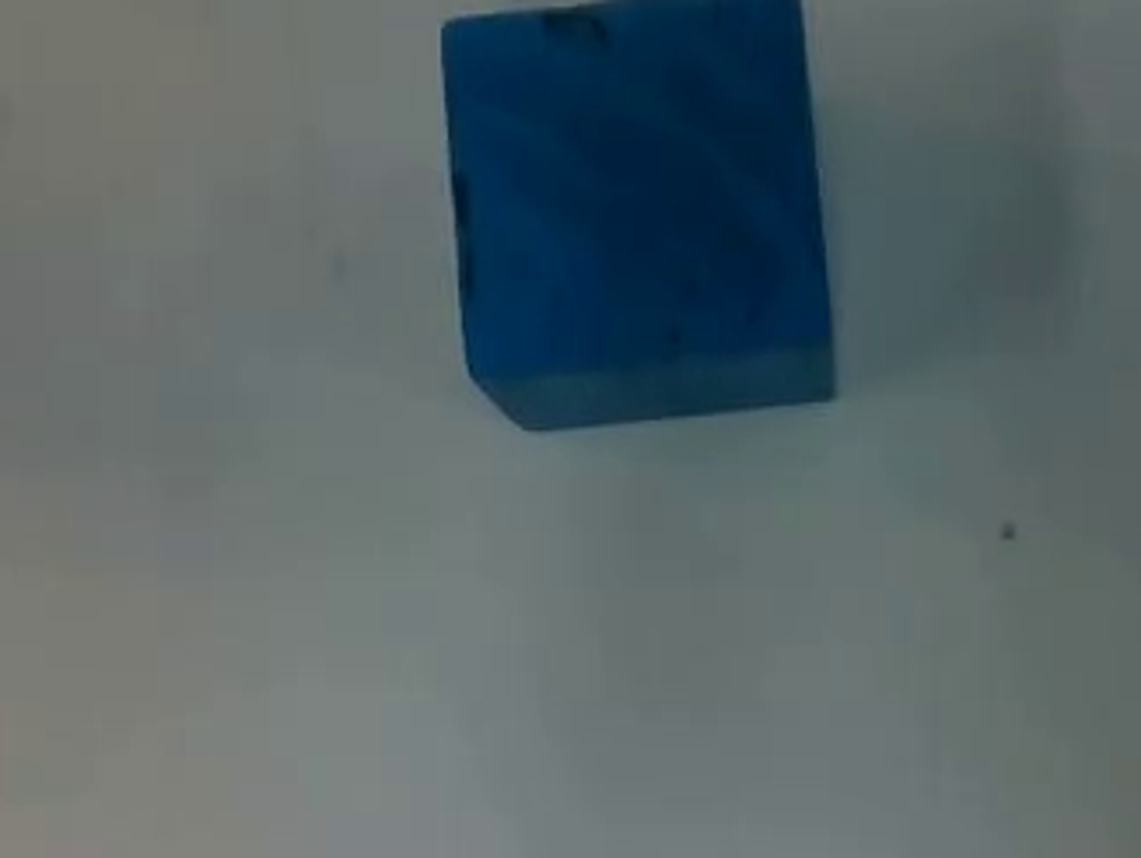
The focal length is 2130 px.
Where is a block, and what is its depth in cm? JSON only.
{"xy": [628, 141], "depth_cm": 29.1}
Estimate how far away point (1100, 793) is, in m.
0.325
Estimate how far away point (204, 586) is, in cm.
33.6
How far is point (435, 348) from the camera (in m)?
0.339
